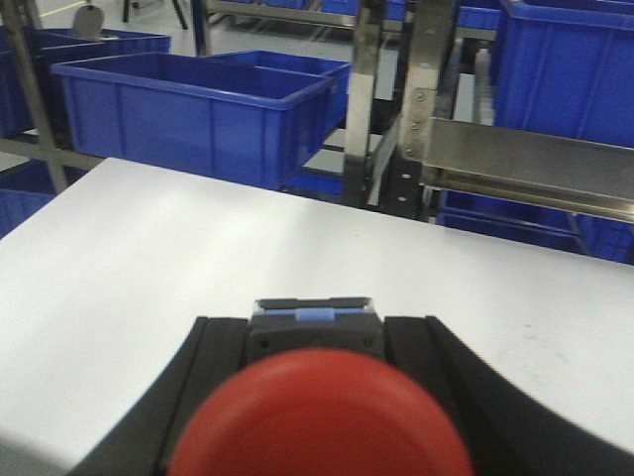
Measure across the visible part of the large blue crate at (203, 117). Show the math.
Physical span ≈ 50.9 cm
Edges: (65, 96), (320, 136)
Span in pixels = √((320 − 65)² + (136 − 96)²) = 258 px
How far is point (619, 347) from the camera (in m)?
0.59
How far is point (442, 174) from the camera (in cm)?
72.6
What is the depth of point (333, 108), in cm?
119.4
